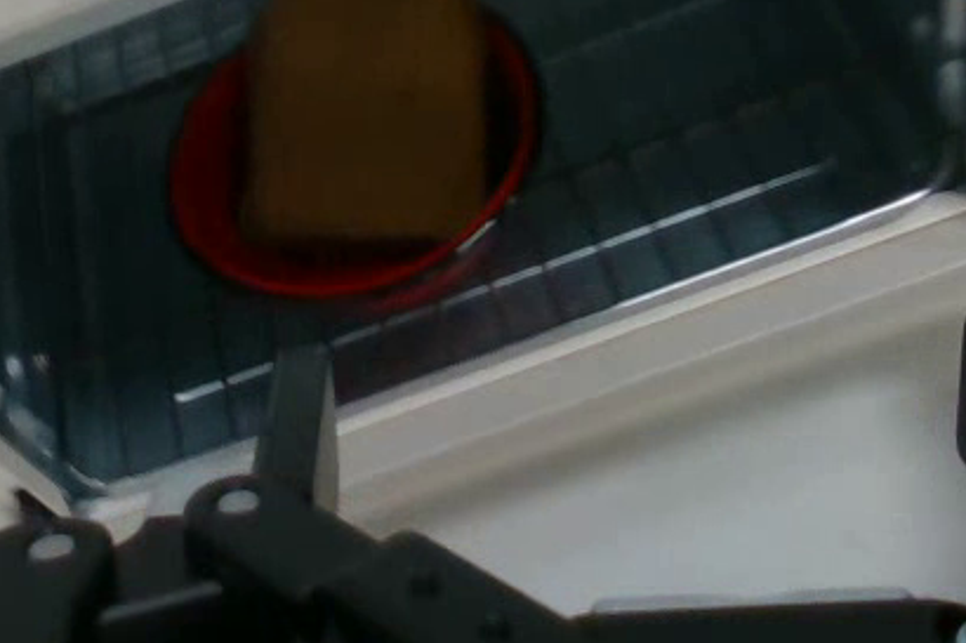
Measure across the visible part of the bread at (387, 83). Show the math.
Actual size ≈ 10.1 cm
Opposite edges: (250, 83), (484, 83)
Apparent size = 484 - 250 = 234 px
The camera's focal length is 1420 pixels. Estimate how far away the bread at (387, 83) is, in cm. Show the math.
Depth = focal length × actual size / apparent size = 1420 × 10.1 / 234 = 61.3 cm
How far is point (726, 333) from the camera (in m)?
0.553
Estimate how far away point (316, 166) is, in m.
0.612
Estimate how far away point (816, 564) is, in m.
0.516
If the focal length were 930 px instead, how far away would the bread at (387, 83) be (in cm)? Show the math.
Depth = focal length × actual size / apparent size = 930 × 10.1 / 234 = 40.1 cm
